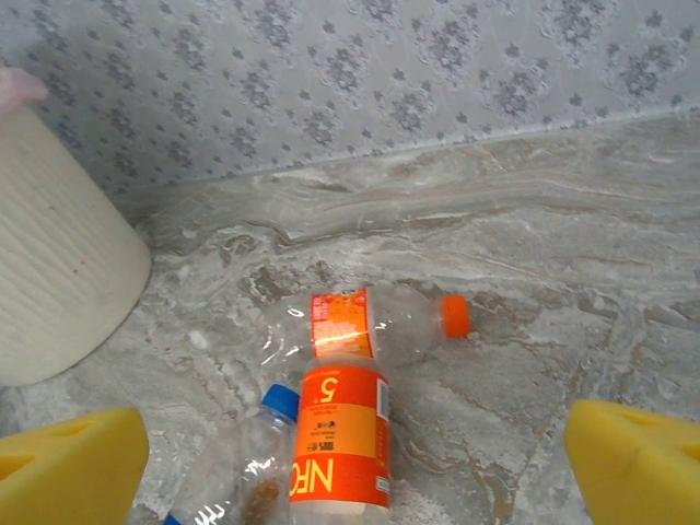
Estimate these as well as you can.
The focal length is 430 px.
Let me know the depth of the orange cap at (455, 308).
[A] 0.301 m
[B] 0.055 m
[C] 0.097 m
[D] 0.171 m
[A] 0.301 m
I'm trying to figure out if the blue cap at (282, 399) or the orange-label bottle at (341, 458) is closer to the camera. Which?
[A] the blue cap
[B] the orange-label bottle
[B] the orange-label bottle
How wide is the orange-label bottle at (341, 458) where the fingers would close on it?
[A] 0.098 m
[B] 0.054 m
[B] 0.054 m
